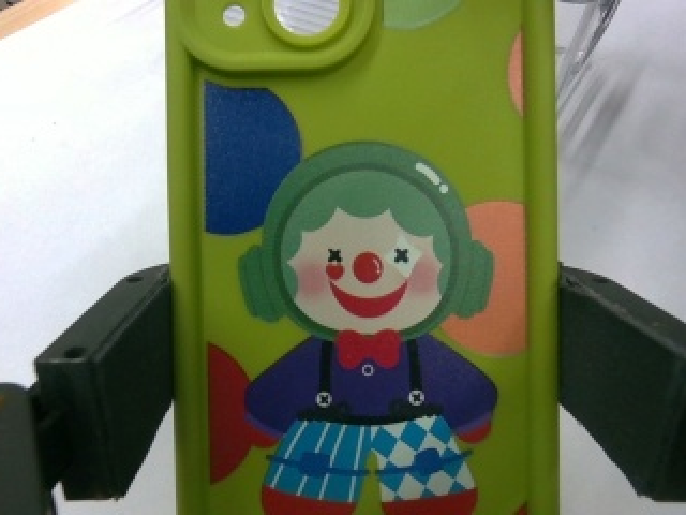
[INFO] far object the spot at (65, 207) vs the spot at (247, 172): the spot at (65, 207)
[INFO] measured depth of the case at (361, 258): 8 cm
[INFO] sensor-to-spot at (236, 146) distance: 8 cm
